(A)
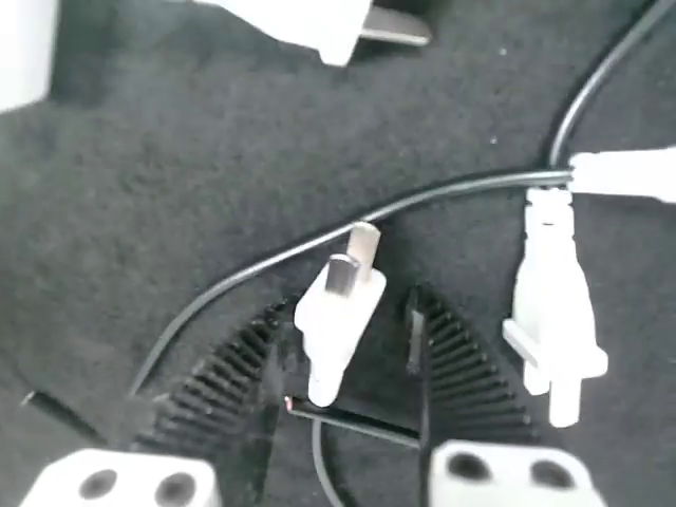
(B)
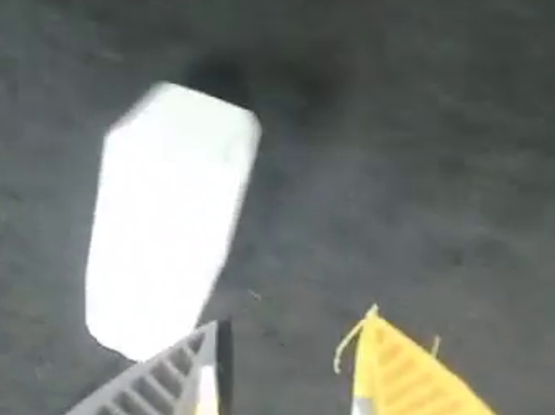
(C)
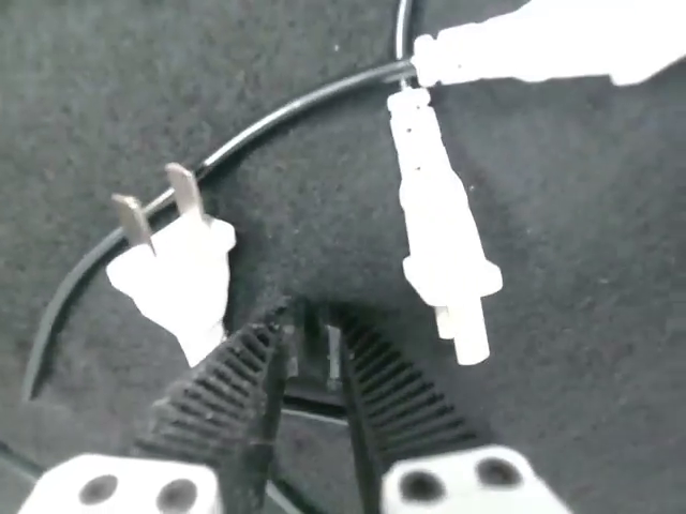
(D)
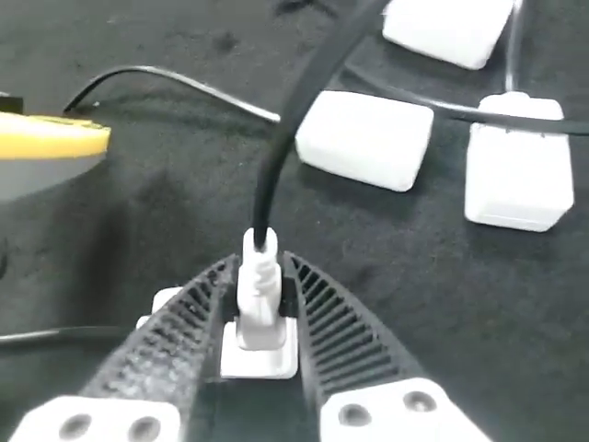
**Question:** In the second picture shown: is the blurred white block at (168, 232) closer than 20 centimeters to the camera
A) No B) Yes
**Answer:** B

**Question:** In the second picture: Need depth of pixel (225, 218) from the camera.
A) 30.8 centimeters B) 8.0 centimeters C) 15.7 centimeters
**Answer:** C

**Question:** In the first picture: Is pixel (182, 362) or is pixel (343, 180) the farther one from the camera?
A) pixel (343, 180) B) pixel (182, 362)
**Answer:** B

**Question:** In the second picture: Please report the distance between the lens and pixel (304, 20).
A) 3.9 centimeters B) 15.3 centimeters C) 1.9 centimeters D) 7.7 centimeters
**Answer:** B

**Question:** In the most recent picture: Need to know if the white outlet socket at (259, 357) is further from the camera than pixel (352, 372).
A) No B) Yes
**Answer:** B

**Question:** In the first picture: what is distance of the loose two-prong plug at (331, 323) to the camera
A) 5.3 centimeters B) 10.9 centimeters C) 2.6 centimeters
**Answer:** B

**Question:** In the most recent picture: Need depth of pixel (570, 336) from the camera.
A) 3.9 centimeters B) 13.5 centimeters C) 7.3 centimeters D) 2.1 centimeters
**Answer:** B

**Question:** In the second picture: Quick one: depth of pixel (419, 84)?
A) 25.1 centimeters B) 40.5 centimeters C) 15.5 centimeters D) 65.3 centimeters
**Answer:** C

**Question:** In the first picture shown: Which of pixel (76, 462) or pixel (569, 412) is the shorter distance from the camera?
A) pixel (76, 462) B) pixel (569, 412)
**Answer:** A

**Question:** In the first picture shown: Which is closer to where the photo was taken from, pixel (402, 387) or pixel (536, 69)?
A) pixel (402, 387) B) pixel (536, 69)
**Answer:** B

